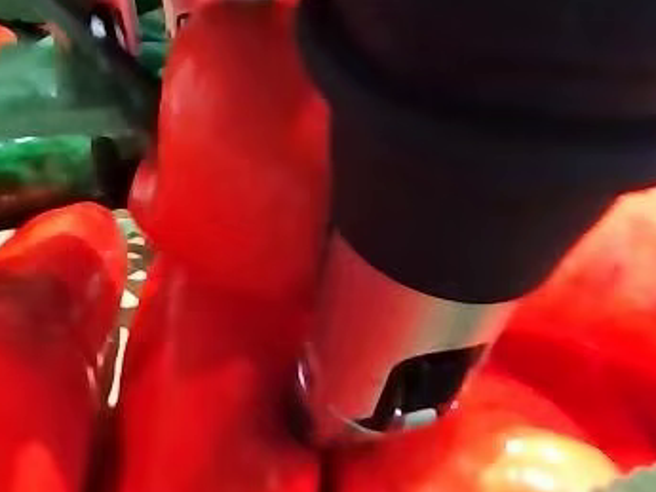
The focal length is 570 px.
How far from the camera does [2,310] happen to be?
0.09 metres

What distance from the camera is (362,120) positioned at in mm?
64

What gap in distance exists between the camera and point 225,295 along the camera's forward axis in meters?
0.11

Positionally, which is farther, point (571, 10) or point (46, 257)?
point (46, 257)

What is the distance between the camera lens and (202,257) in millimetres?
104

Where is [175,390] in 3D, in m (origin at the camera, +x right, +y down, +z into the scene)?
(-0.027, 0.025, 0.100)

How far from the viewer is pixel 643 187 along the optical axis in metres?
0.07

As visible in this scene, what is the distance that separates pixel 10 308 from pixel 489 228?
0.08m

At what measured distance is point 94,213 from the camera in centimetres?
12.9

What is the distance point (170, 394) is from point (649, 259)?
3.52 inches

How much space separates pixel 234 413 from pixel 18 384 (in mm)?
36

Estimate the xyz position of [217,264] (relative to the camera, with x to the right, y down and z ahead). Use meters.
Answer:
(-0.020, 0.003, 0.105)

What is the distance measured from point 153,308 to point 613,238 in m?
0.09

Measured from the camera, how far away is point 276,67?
3.50 inches

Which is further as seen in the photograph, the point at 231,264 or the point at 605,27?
the point at 231,264

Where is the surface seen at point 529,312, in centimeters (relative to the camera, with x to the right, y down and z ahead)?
(3.7, 1.2, 11.4)

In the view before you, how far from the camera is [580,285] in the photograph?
110 millimetres

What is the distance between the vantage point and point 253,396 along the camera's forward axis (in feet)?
0.34

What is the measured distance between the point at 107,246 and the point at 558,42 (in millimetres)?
101

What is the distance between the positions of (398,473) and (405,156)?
63mm

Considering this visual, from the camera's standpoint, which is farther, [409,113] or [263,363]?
[263,363]
